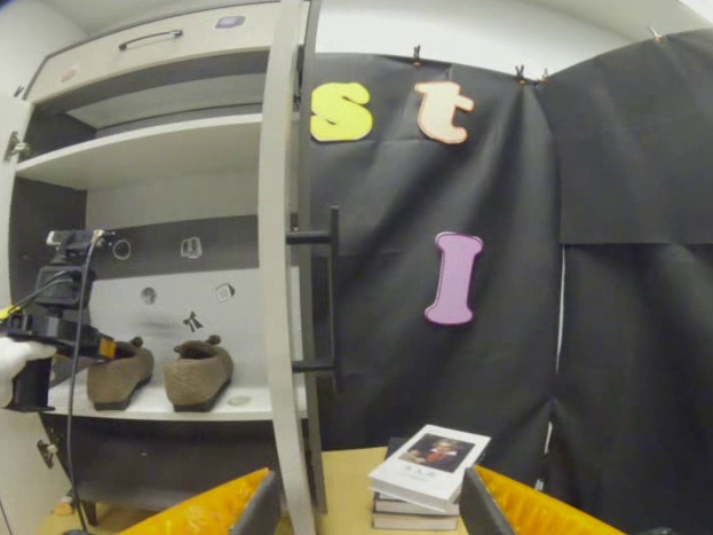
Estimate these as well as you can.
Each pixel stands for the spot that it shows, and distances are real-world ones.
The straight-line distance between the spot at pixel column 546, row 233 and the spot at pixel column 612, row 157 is 0.375 m.
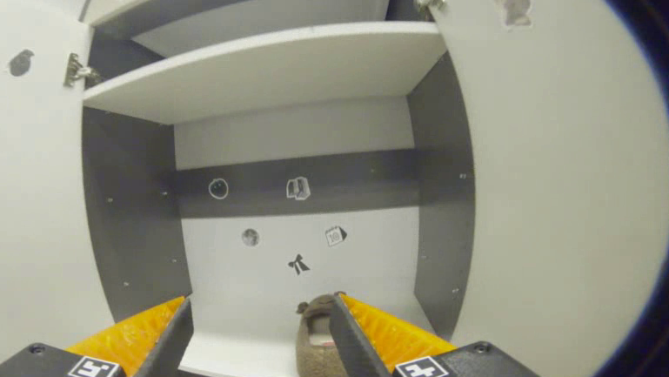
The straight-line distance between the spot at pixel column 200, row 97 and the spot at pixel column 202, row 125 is 0.180 m.
